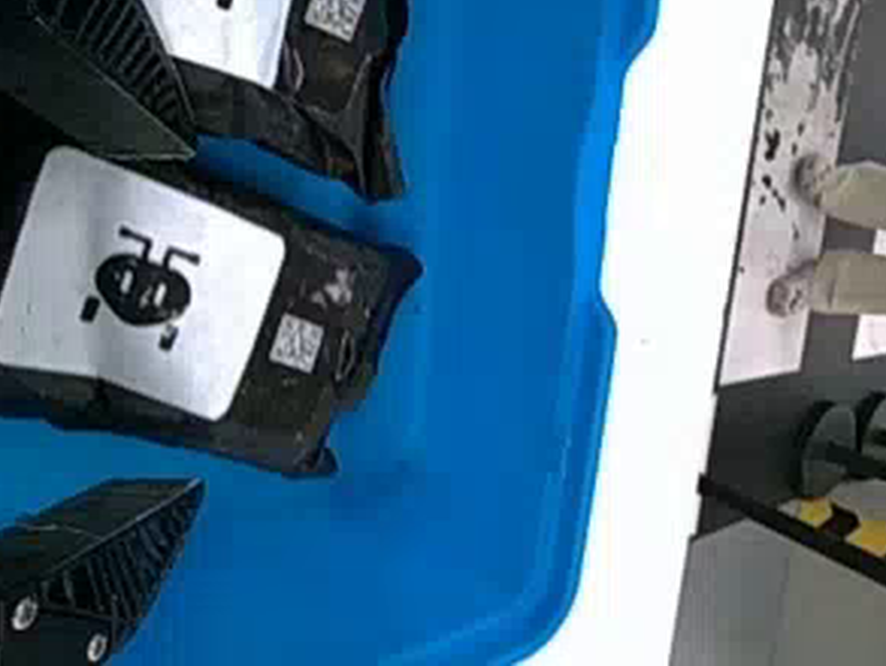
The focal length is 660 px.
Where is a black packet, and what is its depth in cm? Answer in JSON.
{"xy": [143, 307], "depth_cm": 17.8}
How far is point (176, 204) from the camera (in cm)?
17.8
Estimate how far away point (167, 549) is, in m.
0.158
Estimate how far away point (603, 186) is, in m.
0.207
